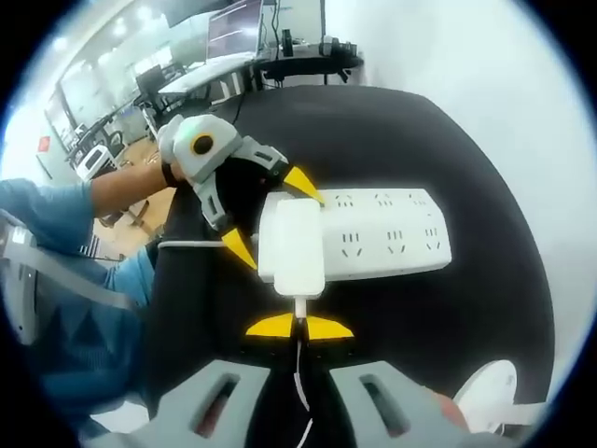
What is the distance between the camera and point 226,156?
20.0cm

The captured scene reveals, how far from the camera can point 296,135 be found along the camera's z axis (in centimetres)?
33.5

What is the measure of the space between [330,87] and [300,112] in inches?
8.69

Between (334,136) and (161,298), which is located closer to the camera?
(161,298)

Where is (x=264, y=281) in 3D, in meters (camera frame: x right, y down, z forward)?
(-0.034, 0.053, 0.180)

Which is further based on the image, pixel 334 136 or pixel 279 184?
pixel 334 136

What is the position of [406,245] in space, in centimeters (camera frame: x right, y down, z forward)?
(10.4, 1.9, 17.3)

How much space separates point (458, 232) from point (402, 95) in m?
0.513

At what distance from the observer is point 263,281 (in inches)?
7.15

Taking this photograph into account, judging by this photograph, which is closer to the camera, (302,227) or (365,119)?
(302,227)

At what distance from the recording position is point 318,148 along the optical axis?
308mm

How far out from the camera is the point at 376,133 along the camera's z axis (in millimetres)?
333

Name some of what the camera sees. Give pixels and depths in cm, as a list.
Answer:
- power strip [382,233]: 17.9 cm
- plug [292,245]: 11.2 cm

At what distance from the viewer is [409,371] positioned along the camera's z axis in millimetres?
131

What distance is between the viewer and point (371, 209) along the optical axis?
195mm

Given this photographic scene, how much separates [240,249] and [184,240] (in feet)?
0.340

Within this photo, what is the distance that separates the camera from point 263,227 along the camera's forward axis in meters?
0.193

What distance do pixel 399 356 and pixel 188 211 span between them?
0.320 metres
